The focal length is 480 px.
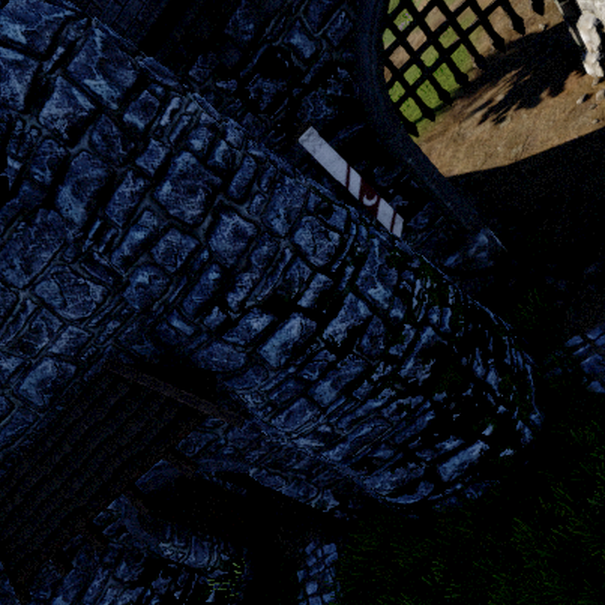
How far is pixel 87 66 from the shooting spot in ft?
16.9

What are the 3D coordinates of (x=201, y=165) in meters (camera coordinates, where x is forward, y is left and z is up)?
(5.77, 1.20, 1.61)

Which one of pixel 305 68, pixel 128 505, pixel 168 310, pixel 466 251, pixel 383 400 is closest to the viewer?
pixel 168 310

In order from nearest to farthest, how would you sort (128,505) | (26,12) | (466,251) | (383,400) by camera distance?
(26,12) < (383,400) < (128,505) < (466,251)

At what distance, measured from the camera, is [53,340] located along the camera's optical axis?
6736mm

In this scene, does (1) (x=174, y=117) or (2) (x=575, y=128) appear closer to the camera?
(1) (x=174, y=117)

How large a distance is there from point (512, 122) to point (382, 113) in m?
7.66

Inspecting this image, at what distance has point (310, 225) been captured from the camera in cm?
641

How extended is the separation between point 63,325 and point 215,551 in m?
7.04

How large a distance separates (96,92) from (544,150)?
11.6 metres

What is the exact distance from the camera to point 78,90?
5.12m

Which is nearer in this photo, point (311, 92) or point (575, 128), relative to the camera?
point (311, 92)

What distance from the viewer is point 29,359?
6863 mm

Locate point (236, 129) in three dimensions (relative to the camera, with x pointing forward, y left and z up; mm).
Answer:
(6405, 874, 2239)

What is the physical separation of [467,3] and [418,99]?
204 cm

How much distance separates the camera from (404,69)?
37.5ft

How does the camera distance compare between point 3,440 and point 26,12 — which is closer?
point 26,12

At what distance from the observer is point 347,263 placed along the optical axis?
6.68m

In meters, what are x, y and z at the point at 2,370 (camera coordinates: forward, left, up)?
(6.89, 4.43, -1.01)

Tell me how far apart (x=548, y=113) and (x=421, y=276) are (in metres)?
9.10

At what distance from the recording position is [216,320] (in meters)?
6.42

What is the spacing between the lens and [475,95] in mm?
16750

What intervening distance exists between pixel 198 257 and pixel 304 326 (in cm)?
165
